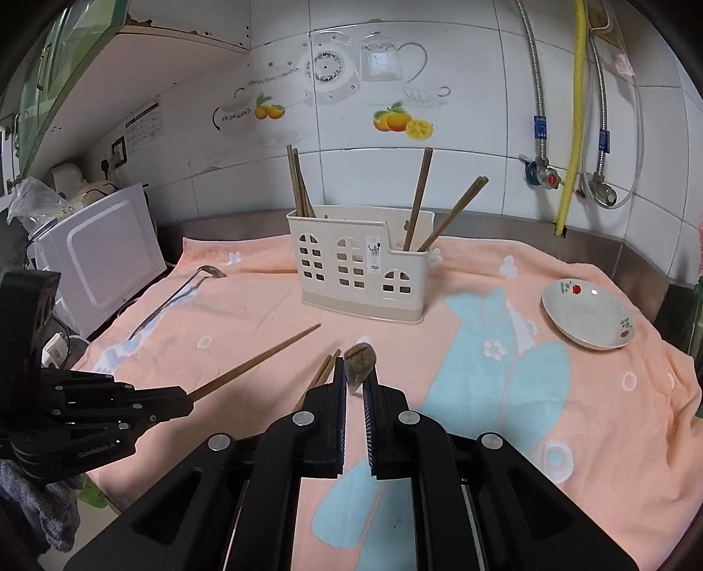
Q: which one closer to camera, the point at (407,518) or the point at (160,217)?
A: the point at (407,518)
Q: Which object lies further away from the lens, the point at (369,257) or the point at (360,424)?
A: the point at (369,257)
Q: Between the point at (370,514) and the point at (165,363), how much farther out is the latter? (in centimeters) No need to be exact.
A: 15 cm
